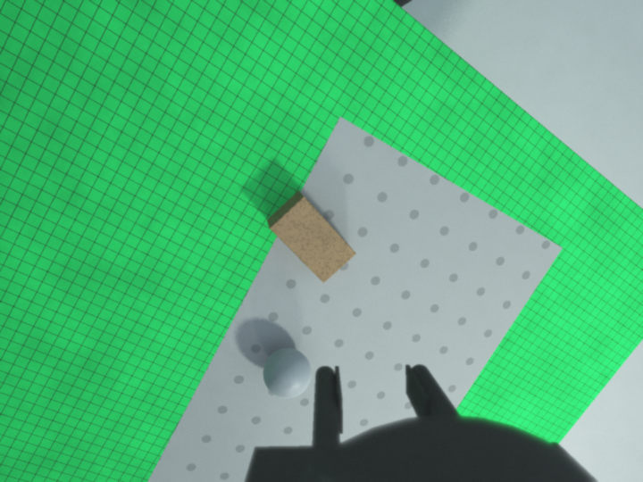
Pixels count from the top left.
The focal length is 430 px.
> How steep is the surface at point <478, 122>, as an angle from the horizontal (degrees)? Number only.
0
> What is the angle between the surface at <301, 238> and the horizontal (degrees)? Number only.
0
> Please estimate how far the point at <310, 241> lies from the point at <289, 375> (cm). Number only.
15
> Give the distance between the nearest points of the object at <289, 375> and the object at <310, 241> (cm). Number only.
9
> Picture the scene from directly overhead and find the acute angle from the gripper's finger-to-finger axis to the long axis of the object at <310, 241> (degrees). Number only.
50
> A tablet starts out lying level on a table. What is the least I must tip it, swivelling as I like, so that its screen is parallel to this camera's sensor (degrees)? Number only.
20
